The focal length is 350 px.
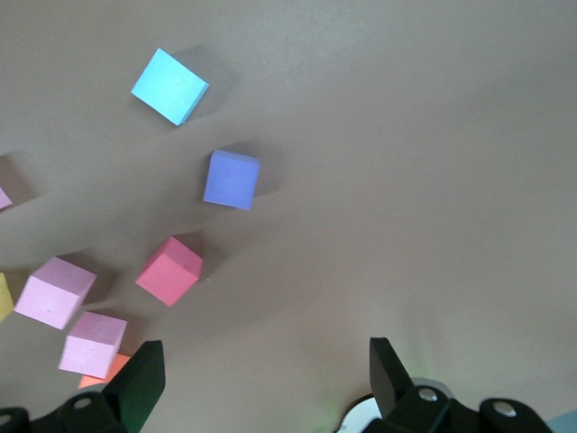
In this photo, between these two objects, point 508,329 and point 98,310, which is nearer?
point 98,310

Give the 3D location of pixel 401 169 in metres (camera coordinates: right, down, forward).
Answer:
(0.166, -0.073, 0.520)

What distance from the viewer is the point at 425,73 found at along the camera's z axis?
47.8 centimetres

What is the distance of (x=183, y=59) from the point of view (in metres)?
0.436

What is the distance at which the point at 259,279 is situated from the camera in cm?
55.0

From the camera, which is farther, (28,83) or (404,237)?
(404,237)

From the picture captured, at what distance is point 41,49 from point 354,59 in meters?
0.386

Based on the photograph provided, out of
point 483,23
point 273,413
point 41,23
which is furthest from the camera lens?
point 273,413

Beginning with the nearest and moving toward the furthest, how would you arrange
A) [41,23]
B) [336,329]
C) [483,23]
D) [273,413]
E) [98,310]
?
1. [41,23]
2. [483,23]
3. [98,310]
4. [336,329]
5. [273,413]

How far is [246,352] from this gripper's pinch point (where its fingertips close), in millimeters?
465

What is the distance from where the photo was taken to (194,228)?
0.509 metres

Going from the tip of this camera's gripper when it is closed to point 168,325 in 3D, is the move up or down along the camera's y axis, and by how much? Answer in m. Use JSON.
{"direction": "down", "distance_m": 0.112}

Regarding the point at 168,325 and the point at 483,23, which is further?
the point at 168,325

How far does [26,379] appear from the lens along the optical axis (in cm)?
55.5

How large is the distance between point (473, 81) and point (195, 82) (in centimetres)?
38.2

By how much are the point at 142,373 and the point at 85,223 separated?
1.420 feet

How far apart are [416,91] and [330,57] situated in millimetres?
132

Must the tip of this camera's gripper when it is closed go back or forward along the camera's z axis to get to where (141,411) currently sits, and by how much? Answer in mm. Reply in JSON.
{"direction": "back", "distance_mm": 37}

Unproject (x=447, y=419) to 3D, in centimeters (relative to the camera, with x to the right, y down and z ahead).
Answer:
(4.4, 5.6, 9.6)

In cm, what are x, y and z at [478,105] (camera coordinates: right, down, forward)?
(27.3, -16.4, 50.3)

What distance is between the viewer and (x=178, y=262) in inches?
18.25

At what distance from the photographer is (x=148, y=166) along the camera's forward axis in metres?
0.472

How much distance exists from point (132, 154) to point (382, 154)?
0.349 meters

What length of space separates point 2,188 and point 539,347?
3.099 feet

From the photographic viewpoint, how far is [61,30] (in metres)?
0.409

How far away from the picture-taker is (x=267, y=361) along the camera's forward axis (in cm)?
60.4

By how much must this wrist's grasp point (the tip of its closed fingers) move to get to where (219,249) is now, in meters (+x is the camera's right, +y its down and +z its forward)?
(-0.096, -0.012, 0.361)
